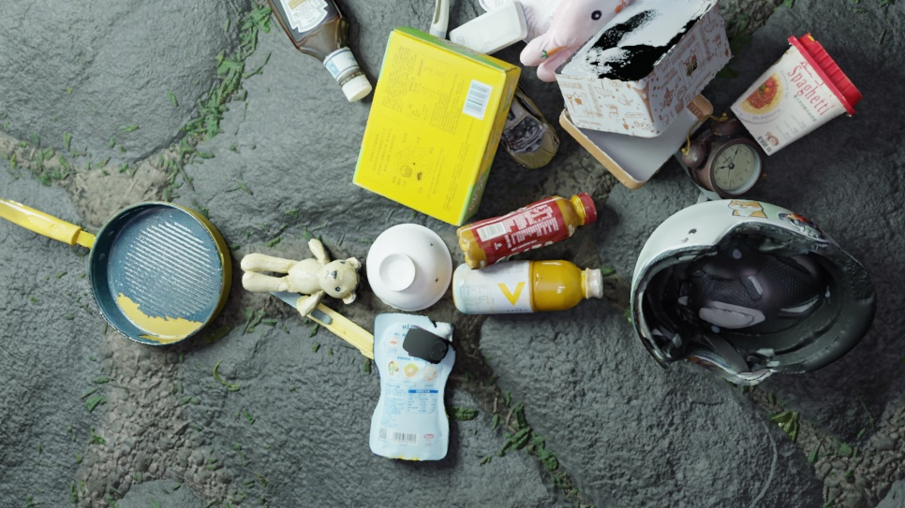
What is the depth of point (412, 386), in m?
1.124
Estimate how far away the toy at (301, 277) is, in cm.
114.4
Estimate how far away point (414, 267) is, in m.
1.094
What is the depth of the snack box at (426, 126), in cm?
108.2
